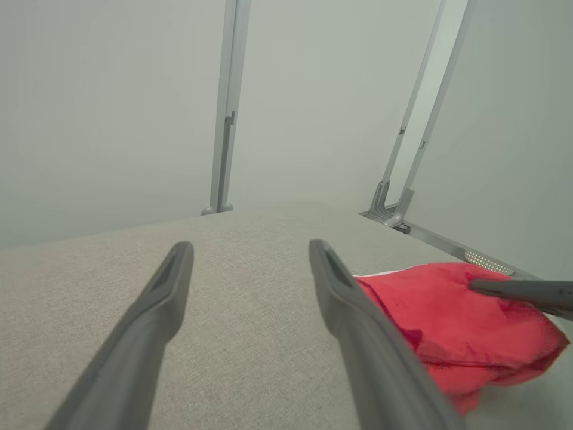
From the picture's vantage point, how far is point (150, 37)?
1.861 feet

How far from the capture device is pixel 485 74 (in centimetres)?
92.2

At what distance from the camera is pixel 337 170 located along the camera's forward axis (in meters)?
1.22

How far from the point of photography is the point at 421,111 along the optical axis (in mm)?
1370

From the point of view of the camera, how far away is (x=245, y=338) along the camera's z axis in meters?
0.24

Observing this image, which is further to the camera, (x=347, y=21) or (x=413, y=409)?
(x=347, y=21)

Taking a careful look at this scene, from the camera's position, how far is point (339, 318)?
0.08m

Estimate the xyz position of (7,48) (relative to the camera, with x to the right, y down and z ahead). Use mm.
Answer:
(-449, -273, 418)

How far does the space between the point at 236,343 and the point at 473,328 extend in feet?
0.67

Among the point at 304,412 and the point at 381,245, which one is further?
the point at 381,245

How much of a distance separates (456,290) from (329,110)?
0.84m

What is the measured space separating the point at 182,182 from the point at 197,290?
1.706 ft

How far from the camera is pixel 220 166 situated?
2.654 ft

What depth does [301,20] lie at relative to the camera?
2.644 ft

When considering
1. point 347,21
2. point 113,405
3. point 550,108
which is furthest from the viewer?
point 347,21

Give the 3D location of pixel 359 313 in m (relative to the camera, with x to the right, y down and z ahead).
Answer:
(0.018, 0.025, 0.076)

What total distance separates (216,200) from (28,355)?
2.241 feet

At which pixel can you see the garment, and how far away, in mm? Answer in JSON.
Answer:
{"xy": [471, 334], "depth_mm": 254}
